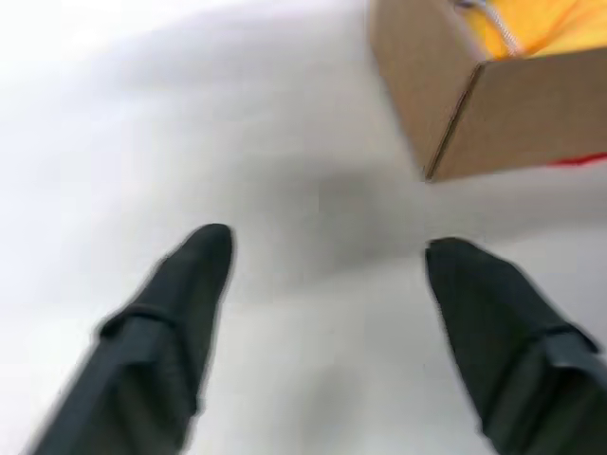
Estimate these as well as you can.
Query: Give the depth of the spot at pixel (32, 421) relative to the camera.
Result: Somewhere near 13.5 cm.
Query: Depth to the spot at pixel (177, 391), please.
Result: I'd say 6.7 cm.
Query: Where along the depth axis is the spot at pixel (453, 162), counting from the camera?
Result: Depth: 16.6 cm.
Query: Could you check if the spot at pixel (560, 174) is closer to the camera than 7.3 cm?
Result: No.
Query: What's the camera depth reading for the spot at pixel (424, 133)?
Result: Around 17.0 cm.
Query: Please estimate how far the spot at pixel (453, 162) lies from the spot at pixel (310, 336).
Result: It's about 9.9 cm.
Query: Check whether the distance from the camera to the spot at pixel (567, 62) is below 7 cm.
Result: No.
